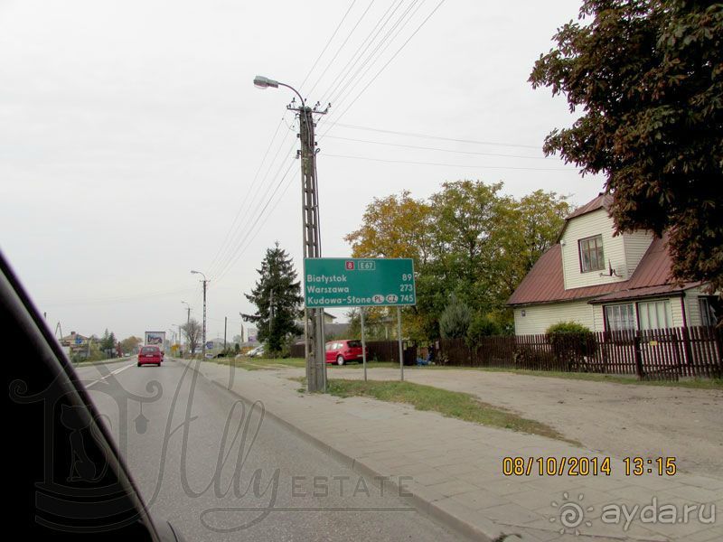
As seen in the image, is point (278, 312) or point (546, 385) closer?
point (546, 385)

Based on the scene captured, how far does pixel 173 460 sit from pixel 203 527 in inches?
111

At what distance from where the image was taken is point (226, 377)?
2230 centimetres

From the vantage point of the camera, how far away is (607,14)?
848 cm

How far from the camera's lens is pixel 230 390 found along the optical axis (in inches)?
640

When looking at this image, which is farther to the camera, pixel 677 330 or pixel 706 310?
pixel 706 310

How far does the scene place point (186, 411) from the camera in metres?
11.5

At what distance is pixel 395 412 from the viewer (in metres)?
10.0

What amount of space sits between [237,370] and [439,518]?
964 inches

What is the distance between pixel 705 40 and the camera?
7184 mm

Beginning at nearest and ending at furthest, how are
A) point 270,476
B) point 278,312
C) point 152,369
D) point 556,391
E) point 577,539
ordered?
point 577,539 → point 270,476 → point 556,391 → point 152,369 → point 278,312

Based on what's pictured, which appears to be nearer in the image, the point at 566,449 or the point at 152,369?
the point at 566,449

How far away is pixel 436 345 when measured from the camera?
27719 millimetres

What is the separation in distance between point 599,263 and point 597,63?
50.0 ft

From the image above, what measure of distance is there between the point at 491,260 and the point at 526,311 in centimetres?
879

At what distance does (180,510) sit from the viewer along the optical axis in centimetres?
483

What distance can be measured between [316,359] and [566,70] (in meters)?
9.65

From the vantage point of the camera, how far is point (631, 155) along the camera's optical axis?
27.7ft

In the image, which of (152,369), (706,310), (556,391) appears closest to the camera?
(556,391)

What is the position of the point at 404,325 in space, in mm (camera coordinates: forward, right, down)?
(35156, 3078, 3920)

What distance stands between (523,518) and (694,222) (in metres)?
6.55

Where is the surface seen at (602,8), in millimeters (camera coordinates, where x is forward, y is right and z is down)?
(9109, 4475, -4877)

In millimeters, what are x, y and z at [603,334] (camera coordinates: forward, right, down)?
(16984, 8374, 2207)
